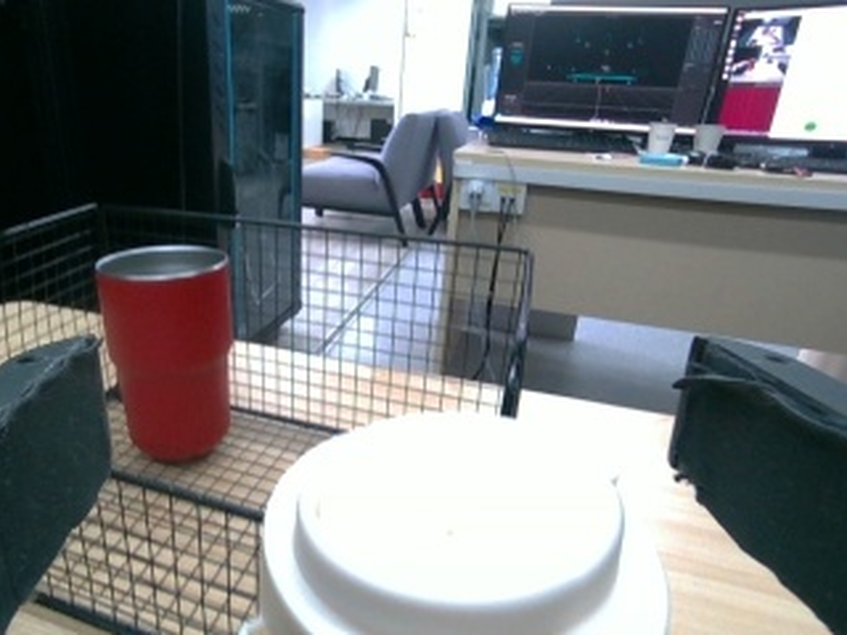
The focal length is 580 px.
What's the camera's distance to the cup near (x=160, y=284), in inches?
13.4 in

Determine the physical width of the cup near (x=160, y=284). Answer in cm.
7.5 cm

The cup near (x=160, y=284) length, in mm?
149 mm

